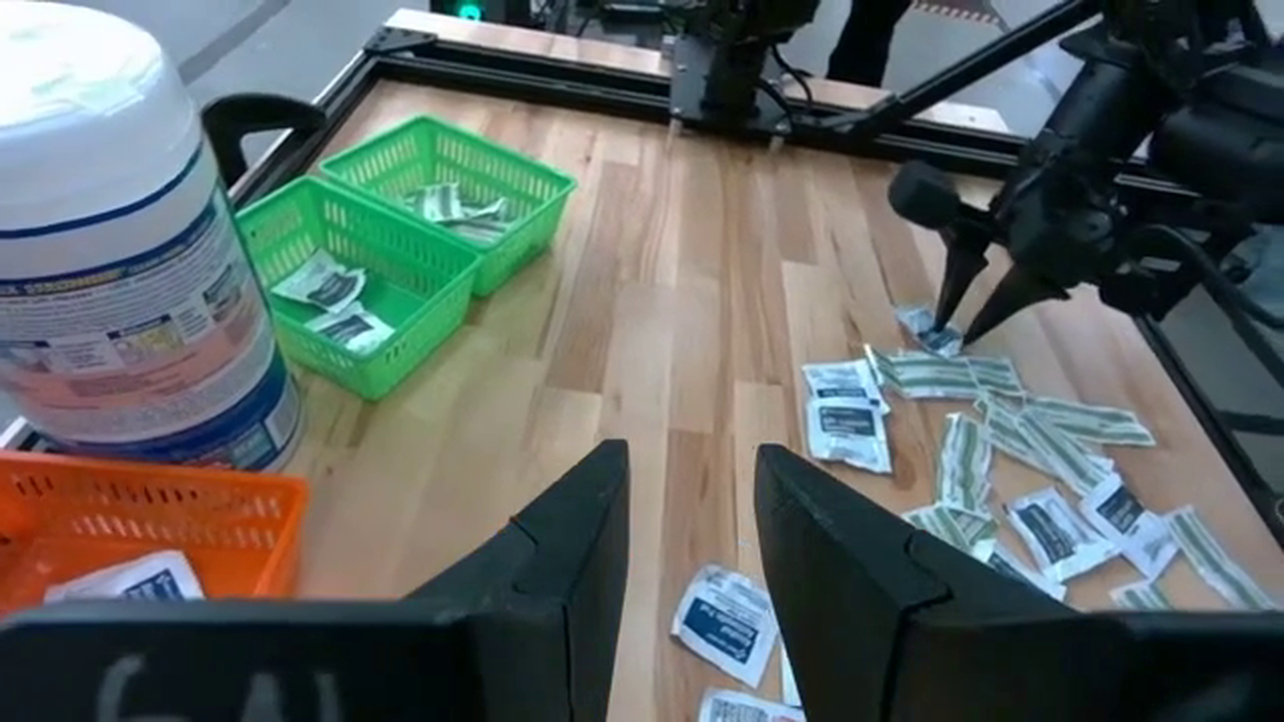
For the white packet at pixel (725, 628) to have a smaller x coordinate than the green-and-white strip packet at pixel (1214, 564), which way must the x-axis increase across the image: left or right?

Right.

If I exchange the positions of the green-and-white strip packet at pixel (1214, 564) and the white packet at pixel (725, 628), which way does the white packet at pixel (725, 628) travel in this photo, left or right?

Right.

